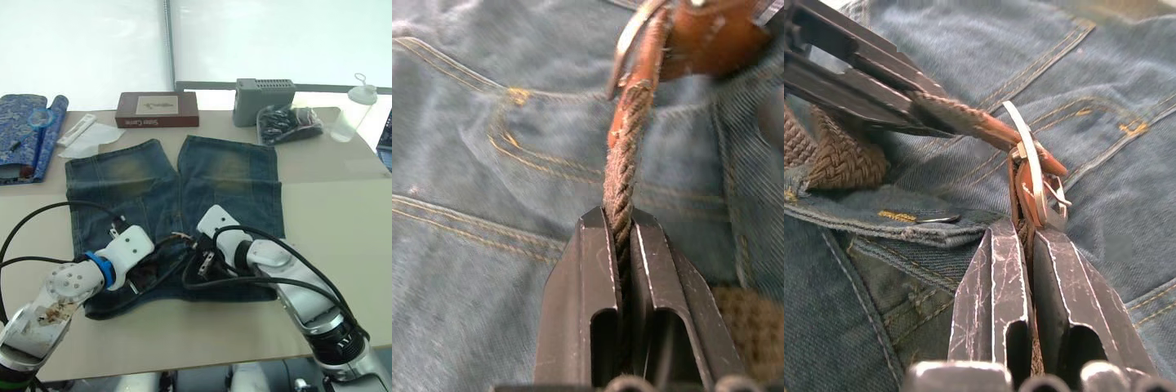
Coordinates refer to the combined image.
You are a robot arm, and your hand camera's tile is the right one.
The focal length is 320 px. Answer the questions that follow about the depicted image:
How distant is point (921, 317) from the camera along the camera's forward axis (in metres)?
0.132

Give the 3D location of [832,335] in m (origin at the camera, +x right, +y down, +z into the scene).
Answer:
(-0.058, 0.055, 0.131)

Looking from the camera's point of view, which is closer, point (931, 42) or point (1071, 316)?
point (1071, 316)

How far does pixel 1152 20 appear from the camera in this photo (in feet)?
0.776

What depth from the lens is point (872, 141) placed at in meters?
0.161

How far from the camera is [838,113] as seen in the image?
13.3 centimetres

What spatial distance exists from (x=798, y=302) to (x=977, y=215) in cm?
8.2

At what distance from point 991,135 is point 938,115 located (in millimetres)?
24

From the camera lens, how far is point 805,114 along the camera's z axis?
0.175 metres

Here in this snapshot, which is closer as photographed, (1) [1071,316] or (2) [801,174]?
(1) [1071,316]

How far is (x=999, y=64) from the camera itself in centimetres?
21.4

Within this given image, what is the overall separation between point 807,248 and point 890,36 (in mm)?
156

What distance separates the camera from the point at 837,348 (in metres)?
0.128

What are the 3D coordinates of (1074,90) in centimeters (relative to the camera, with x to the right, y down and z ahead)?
(6.0, -6.7, 19.8)

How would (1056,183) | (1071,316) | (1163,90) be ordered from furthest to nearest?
1. (1163,90)
2. (1056,183)
3. (1071,316)

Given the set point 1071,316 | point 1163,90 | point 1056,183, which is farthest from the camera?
point 1163,90

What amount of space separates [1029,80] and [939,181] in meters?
0.094

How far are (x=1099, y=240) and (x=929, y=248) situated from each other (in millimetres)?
77

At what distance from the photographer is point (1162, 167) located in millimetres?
162

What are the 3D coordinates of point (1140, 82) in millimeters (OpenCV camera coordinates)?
(104, -74, 200)

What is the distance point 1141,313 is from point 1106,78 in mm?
148

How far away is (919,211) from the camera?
0.133 m

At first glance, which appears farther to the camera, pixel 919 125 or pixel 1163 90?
pixel 1163 90
